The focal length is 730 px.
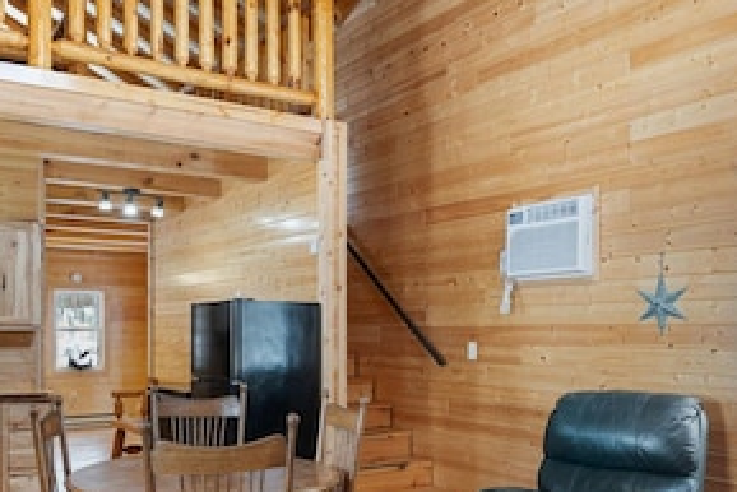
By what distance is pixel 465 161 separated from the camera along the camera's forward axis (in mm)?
5342

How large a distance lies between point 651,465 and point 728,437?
61 cm

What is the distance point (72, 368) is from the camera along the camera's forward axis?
33.5 feet

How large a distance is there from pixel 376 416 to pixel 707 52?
11.0 feet

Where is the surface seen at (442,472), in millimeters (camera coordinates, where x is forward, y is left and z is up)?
(5186, -535, -1664)

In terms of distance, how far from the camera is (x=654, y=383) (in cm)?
398

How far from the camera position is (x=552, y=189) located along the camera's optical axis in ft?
15.3

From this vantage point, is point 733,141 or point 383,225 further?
point 383,225

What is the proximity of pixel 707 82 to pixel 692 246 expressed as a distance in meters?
0.82

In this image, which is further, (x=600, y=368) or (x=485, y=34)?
(x=485, y=34)

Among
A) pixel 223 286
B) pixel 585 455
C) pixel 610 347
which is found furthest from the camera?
pixel 223 286

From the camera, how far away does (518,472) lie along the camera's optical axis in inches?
181

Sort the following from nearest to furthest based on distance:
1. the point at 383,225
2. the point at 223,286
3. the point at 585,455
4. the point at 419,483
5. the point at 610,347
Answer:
the point at 585,455 < the point at 610,347 < the point at 419,483 < the point at 383,225 < the point at 223,286

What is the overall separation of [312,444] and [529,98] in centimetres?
272

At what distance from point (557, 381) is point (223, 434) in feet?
6.79

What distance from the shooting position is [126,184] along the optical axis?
660cm

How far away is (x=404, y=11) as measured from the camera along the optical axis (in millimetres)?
6093

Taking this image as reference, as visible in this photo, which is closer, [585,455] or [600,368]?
[585,455]

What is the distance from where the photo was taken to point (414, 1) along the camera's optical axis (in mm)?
5980

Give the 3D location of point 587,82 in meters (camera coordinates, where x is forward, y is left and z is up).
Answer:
(4.54, -1.27, 0.93)

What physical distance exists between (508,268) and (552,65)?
1.27 metres

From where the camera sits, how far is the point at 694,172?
156 inches

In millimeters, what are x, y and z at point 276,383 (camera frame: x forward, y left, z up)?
(4873, 630, -952)
